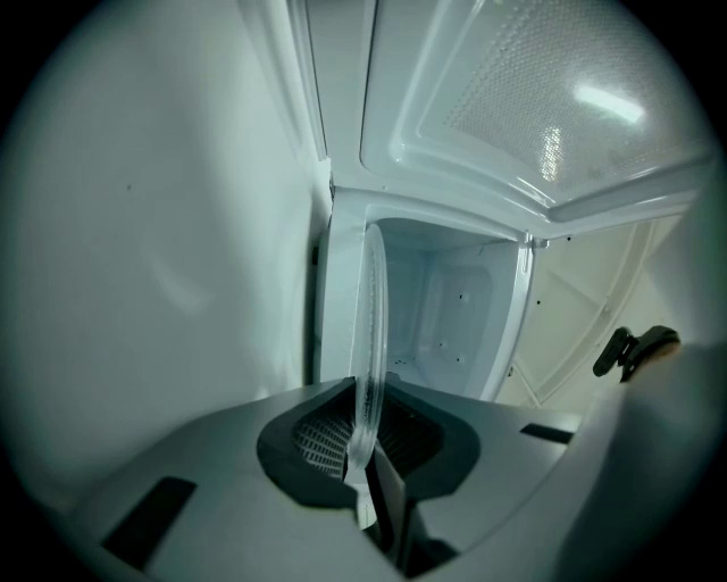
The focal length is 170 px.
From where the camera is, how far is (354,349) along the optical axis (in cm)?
14.8

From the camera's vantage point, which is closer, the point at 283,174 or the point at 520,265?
the point at 283,174

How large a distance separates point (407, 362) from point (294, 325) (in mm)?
335

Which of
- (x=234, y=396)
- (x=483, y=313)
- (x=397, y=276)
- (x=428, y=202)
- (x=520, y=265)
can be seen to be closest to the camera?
(x=234, y=396)

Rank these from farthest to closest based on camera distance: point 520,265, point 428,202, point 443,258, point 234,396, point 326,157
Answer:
point 443,258
point 520,265
point 428,202
point 326,157
point 234,396

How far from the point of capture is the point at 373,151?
0.08 meters

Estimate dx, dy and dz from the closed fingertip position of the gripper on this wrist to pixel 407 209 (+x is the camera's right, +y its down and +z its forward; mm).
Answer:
(28, -123, 24)

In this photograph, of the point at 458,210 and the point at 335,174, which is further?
the point at 458,210

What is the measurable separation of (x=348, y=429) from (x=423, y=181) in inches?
6.57

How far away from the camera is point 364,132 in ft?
0.22

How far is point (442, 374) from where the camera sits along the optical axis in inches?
11.43

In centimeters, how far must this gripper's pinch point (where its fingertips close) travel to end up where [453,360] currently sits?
23.6

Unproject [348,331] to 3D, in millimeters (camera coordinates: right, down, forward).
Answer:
(-14, 34, 144)

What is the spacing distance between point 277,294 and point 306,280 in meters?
0.05

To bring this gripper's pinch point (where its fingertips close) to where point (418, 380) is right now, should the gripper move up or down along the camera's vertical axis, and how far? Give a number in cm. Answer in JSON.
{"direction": "down", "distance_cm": 13.0}

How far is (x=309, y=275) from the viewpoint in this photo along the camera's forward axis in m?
0.16

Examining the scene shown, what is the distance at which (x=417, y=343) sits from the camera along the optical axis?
0.40m

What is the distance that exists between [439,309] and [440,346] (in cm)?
7.8

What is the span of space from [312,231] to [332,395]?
13.5cm

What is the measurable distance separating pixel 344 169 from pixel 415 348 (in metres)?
0.40

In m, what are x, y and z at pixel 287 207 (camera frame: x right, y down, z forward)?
(-0.046, -0.052, 0.093)

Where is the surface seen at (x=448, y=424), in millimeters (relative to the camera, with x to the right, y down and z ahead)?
(33, 53, 54)

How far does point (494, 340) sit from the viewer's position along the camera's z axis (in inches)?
6.82

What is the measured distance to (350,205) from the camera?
131 mm

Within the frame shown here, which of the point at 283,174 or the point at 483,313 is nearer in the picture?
the point at 283,174

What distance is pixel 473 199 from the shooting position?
0.11 m

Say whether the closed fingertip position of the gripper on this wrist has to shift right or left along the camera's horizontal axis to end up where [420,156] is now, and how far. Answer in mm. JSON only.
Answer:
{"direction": "right", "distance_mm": 25}
